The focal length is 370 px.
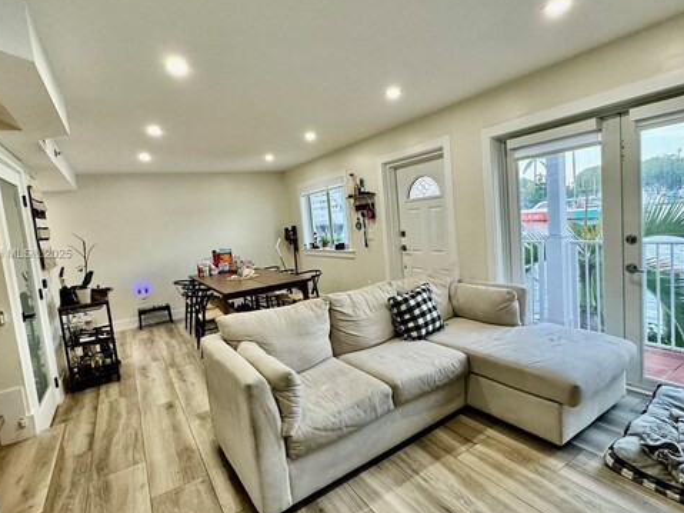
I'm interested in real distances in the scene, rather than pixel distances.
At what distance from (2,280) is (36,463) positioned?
1.13 metres

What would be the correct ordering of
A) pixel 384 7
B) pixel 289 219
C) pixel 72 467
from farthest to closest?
pixel 289 219, pixel 72 467, pixel 384 7

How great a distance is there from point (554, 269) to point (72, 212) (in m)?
6.26

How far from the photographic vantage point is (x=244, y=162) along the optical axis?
222 inches

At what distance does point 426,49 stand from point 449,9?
1.46ft

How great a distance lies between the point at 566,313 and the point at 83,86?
425 cm

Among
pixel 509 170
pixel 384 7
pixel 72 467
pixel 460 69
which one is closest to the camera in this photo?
pixel 384 7

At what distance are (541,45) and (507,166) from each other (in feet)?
3.59

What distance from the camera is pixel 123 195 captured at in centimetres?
568

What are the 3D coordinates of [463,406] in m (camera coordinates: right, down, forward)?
(0.85, 1.05, 2.56)

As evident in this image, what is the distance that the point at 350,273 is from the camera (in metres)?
5.45

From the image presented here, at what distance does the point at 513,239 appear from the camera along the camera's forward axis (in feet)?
11.1

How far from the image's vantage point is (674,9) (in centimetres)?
208

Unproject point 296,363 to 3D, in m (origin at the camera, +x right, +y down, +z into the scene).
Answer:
(-0.29, 0.68, 2.33)

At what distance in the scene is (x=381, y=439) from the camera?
207 centimetres

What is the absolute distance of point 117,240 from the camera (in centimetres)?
566

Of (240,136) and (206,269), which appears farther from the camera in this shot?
(206,269)

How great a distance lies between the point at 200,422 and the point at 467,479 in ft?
6.10

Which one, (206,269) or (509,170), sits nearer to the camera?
(509,170)

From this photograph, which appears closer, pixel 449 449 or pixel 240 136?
pixel 449 449

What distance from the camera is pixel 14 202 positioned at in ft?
9.76

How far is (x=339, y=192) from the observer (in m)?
5.62

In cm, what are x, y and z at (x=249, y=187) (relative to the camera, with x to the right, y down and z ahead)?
(-167, -124, 665)
